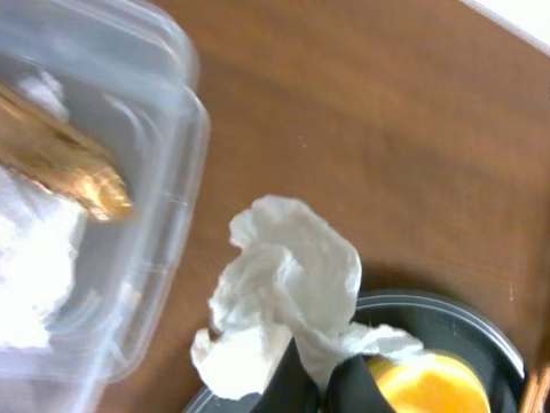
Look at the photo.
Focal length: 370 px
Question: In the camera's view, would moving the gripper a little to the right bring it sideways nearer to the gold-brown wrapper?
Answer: no

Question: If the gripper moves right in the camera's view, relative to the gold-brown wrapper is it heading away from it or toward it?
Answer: away from it

